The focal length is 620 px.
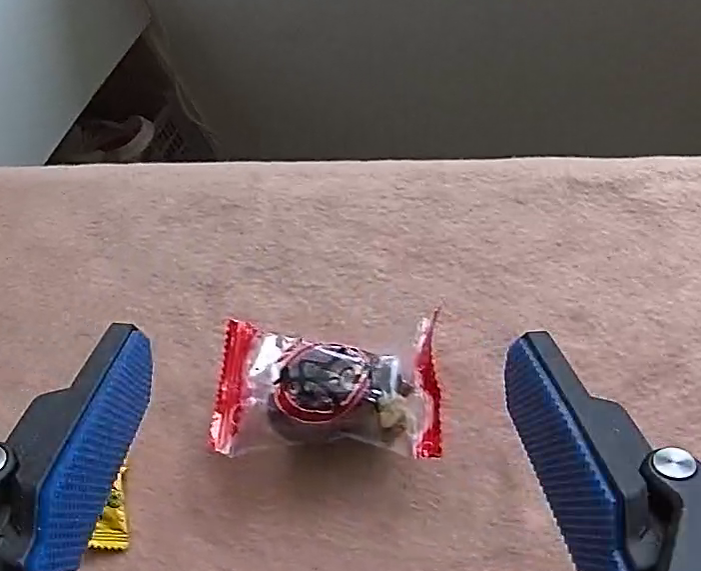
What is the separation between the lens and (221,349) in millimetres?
260

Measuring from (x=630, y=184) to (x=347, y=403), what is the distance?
0.149 meters

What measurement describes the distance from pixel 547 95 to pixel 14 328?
0.649m

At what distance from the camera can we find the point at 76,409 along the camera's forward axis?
0.289 ft

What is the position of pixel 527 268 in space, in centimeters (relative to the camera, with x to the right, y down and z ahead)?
(7.0, -0.5, 23.7)

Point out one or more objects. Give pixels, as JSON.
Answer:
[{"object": "yellow packet", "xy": [111, 522]}]

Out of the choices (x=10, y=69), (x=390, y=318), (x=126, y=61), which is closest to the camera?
(x=390, y=318)

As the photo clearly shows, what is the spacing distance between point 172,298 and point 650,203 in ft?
0.717

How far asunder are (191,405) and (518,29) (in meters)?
0.589

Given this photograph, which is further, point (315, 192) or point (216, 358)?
point (315, 192)

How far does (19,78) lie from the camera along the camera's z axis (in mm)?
605

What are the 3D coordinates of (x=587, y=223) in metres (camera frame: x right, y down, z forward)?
(0.097, -0.023, 0.238)

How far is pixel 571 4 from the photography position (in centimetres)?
60.0

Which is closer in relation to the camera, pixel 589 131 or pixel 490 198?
pixel 490 198

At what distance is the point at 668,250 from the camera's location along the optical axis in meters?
0.218

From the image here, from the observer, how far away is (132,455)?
24.2cm

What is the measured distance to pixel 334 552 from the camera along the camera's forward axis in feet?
0.651

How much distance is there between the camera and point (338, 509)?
207mm
